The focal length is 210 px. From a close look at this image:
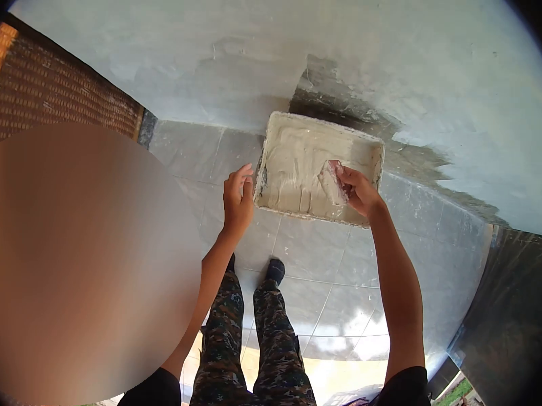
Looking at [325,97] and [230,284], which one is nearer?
[325,97]

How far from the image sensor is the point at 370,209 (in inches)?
15.94

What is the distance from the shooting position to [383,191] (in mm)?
1121

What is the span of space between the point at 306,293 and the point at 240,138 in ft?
3.046

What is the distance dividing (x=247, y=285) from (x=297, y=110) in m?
0.940

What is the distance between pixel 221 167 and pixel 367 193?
0.795 metres

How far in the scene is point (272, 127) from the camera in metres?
0.573

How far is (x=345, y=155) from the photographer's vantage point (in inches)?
24.23

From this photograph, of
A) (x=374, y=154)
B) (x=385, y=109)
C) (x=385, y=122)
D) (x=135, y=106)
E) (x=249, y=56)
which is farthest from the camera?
(x=135, y=106)

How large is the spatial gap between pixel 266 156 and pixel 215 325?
2.027 feet

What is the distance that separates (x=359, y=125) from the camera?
61.9 centimetres

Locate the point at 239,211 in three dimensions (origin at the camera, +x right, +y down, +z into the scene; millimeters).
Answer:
(-60, 16, 400)

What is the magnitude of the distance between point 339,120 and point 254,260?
813 millimetres

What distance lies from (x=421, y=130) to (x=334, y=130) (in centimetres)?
28.5

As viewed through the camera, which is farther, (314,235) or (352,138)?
(314,235)

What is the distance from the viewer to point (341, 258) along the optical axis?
43.89 inches

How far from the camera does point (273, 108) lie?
684 mm

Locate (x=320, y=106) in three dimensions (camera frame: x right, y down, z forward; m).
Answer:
(0.155, -0.293, 0.574)

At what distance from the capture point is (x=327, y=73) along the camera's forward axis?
1.293ft

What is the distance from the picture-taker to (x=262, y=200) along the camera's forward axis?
0.571m

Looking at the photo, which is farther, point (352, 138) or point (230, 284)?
point (230, 284)

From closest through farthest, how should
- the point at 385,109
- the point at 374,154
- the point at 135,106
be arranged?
1. the point at 385,109
2. the point at 374,154
3. the point at 135,106

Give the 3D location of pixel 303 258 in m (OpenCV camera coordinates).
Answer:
(0.176, 0.302, 1.094)
